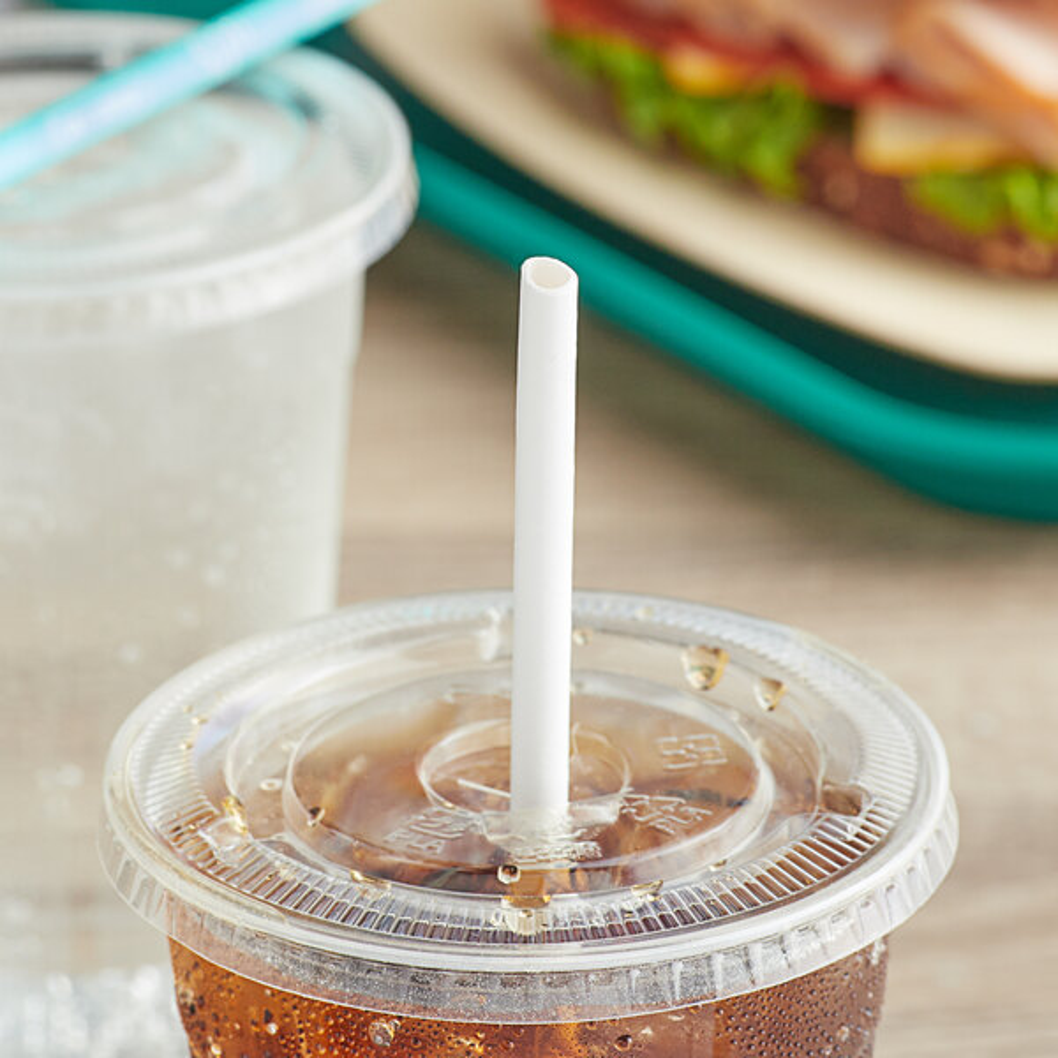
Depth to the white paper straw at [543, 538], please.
Maybe 0.332 m.
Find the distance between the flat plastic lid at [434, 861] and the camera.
The flat plastic lid at [434, 861] sits about 0.333 m away.
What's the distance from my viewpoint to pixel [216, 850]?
I'd estimate 0.335 m.
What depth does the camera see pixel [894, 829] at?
It's about 0.337 m away.
